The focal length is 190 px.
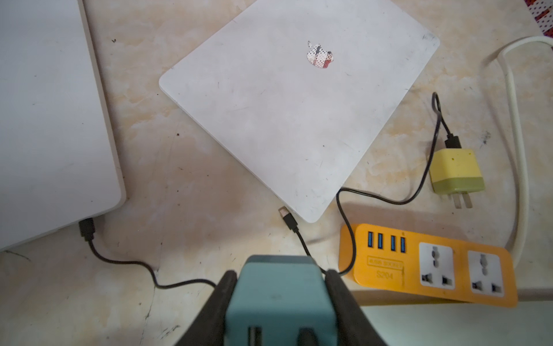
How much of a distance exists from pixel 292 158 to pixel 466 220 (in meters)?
0.21

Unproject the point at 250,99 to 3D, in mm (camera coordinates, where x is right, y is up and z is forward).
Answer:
(-30, 71, 206)

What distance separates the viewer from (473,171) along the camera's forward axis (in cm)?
20.5

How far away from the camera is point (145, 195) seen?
7.21 inches

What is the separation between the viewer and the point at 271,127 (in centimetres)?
20.2

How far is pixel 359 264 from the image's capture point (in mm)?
164

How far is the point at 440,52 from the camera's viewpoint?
0.28m

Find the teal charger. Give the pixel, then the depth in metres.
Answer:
[275,302], 0.071 metres

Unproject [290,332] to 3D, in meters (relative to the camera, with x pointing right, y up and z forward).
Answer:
(0.004, -0.051, 0.066)

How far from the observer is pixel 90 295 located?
16.0 centimetres

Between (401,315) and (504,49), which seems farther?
(504,49)

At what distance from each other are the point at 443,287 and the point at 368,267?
70 millimetres

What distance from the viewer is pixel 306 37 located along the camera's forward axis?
9.21 inches

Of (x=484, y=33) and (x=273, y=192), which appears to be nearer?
(x=273, y=192)

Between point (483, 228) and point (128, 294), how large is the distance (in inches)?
14.46

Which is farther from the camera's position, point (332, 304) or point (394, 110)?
point (394, 110)

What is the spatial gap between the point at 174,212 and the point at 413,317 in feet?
0.78

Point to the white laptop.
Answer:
(45, 120)

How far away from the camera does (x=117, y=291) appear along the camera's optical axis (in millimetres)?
163

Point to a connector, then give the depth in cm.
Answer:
(87,229), 16.3 cm
